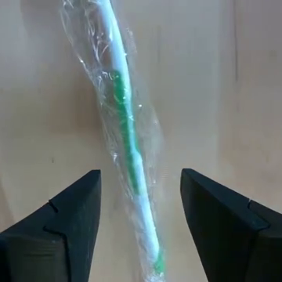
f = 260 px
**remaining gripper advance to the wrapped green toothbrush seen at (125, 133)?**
2.4 cm

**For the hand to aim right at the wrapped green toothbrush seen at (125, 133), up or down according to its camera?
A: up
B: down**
A: up

